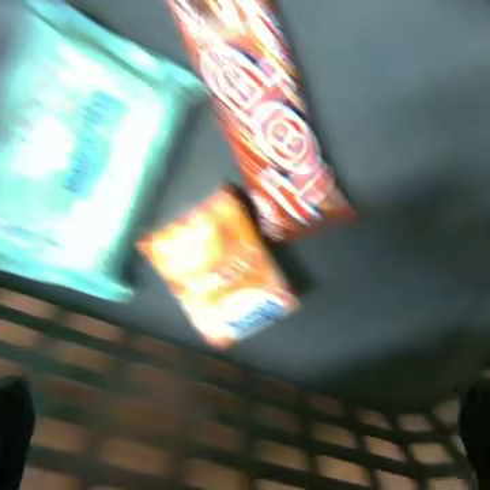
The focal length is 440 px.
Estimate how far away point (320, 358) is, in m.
0.282
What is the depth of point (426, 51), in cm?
22.7
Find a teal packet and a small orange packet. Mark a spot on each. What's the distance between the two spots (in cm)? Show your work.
Teal packet: pixel (63, 150), depth ≈ 21.2 cm
Small orange packet: pixel (217, 266), depth ≈ 22.9 cm
Gap across the image ≈ 9.2 cm
Depth gap = 22.9 - 21.2 = 1.7 cm
Distance = √(gap across the image² + depth gap²) = √(9.2² + 1.7²) = 9.4 cm
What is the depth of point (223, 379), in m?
0.251
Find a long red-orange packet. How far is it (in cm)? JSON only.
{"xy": [260, 110], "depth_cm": 21.5}
